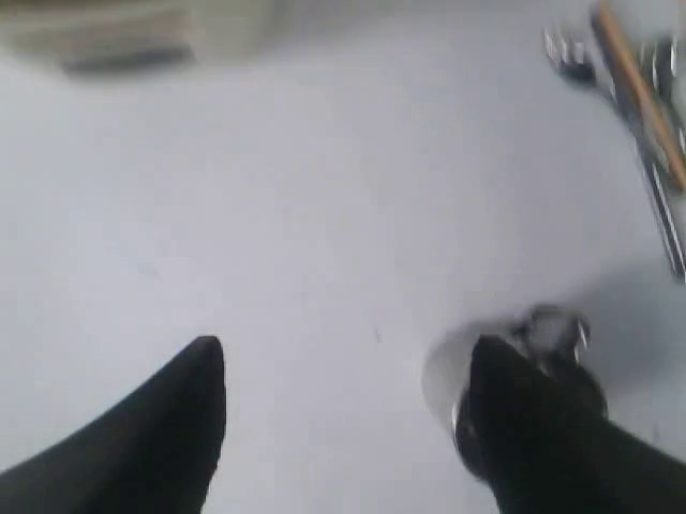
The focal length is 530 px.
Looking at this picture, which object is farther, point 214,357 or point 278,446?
point 278,446

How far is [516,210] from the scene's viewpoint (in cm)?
35.8

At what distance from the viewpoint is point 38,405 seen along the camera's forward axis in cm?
32.5

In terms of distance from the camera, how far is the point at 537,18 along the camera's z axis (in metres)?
0.364

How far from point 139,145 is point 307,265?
0.130 meters

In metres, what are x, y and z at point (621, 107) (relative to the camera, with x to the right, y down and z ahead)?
(0.193, -0.087, 0.368)

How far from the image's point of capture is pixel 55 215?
1.080 ft

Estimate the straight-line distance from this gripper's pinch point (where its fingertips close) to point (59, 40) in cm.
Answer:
21.1

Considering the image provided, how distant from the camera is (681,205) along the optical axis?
1.214 ft

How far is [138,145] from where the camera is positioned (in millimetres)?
335

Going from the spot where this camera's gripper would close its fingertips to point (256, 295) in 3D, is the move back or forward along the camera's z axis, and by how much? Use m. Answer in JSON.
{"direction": "forward", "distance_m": 0.220}

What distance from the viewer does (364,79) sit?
0.351 meters

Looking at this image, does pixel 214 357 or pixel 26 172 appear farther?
pixel 26 172

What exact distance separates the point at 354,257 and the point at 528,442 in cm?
26.0

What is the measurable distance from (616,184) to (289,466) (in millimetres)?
288

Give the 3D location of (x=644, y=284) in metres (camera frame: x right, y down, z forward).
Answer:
(0.208, 0.035, 0.365)

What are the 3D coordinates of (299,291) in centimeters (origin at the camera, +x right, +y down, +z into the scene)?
(-2.7, 3.8, 34.2)

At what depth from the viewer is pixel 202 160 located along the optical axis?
1.111 ft

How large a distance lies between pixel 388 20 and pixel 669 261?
0.254 m

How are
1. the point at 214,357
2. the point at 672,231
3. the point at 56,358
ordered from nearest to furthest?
the point at 214,357 → the point at 56,358 → the point at 672,231

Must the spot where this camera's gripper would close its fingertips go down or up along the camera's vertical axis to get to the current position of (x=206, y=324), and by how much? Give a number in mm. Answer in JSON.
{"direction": "down", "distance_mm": 26}

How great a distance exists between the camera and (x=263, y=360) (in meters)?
0.339

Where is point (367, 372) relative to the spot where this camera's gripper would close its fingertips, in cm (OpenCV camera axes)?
(1.5, 5.9, 22.6)

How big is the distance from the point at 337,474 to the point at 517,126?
0.848 ft

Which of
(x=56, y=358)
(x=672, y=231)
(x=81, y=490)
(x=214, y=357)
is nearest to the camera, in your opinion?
(x=81, y=490)

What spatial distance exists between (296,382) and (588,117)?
0.267 m

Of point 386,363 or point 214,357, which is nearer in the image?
point 214,357
